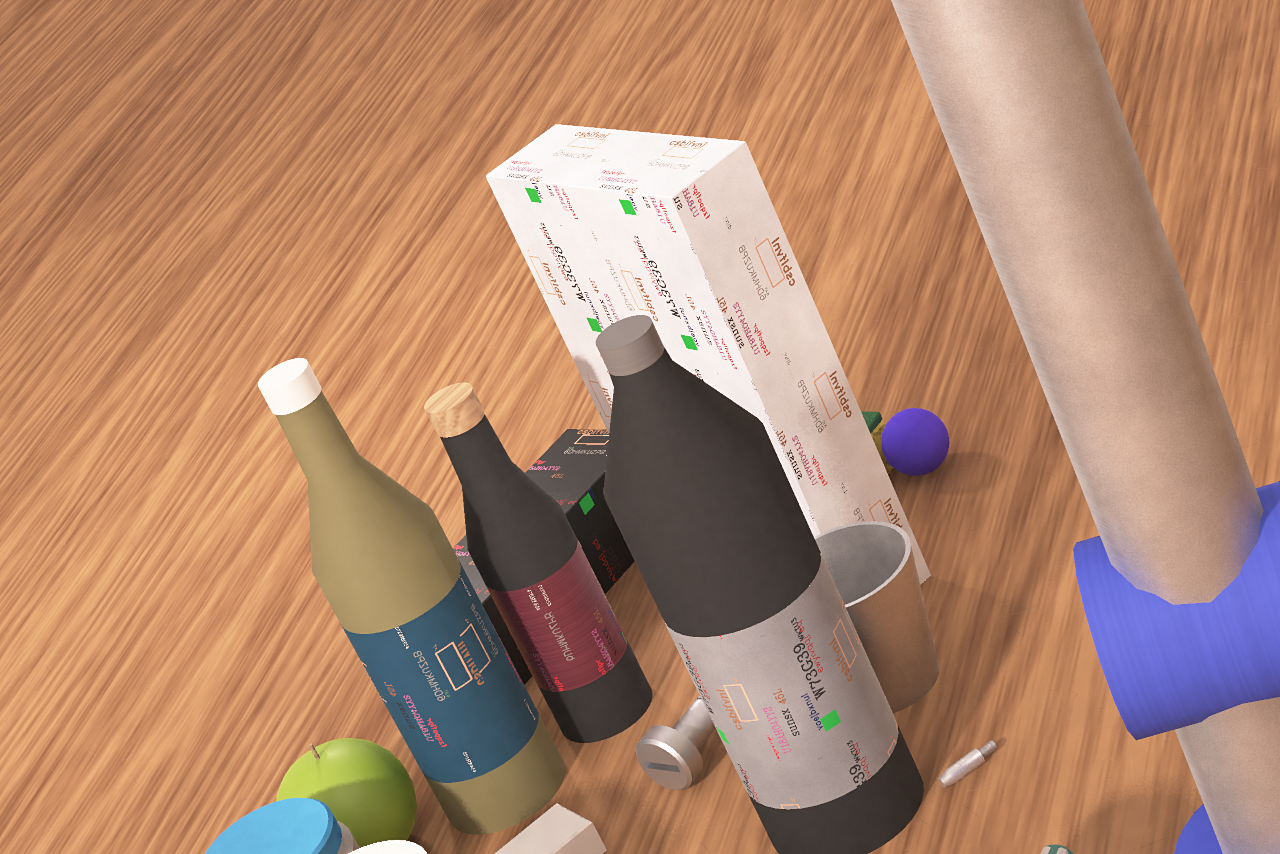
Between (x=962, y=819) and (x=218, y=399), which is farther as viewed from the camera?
(x=218, y=399)

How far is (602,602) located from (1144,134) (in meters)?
0.66

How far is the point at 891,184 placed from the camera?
2145 mm

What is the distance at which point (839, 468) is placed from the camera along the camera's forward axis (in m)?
1.59

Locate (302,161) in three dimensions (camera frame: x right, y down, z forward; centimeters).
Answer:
(-33.5, -26.4, 274.7)

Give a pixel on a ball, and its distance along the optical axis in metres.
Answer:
(915, 441), 1.728 metres

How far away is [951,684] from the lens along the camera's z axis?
5.083 ft

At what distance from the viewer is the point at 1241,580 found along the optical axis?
117.5 centimetres

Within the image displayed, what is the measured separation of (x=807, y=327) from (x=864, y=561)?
137mm

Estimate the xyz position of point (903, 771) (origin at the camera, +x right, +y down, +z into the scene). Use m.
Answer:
(0.139, 0.181, 1.456)

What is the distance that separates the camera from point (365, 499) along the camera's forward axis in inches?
59.94

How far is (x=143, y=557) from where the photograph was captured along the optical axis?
2.11 meters

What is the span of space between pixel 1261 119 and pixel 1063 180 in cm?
95.1

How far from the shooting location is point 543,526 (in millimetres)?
1586

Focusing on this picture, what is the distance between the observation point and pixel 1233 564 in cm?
117.3

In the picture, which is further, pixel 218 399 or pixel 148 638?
pixel 218 399

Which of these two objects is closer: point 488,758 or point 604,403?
point 488,758

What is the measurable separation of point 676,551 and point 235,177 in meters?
1.52
